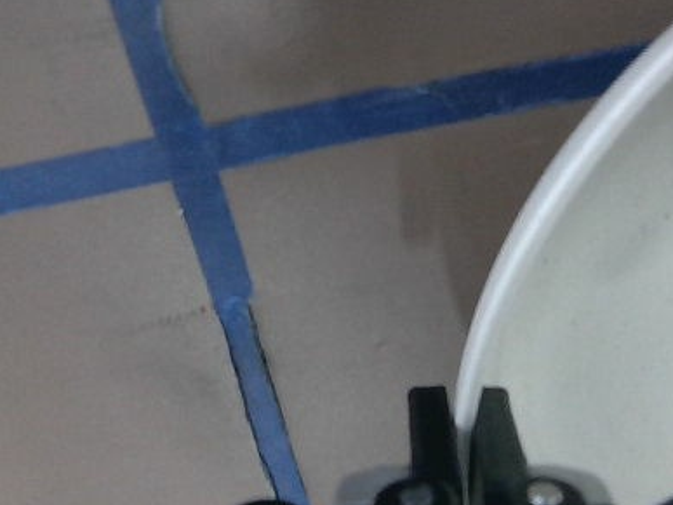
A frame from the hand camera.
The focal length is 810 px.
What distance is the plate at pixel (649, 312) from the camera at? Around 161 mm.
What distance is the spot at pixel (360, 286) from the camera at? Around 186 mm.
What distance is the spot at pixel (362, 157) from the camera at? Around 170 mm.
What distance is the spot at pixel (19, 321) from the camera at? Around 187 mm.
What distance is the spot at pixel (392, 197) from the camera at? Around 175 mm.
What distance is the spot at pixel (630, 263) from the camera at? Around 153 mm.
